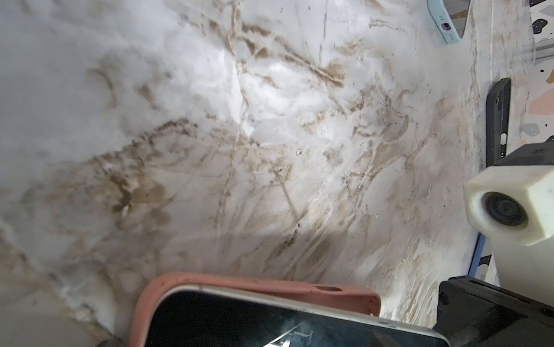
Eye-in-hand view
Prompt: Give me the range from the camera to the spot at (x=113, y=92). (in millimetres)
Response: 85

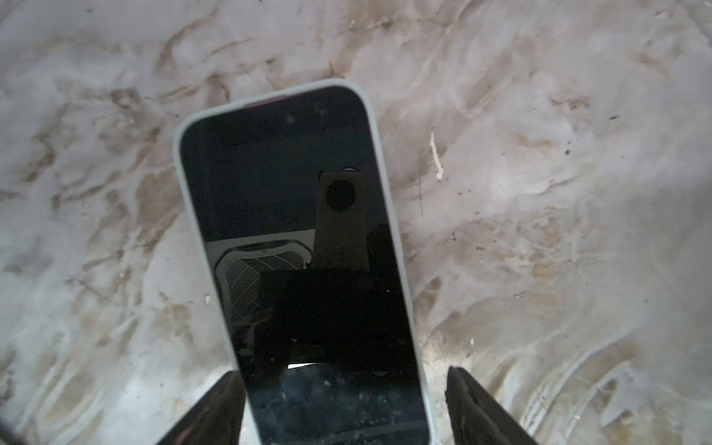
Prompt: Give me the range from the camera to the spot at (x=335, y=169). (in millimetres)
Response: 109

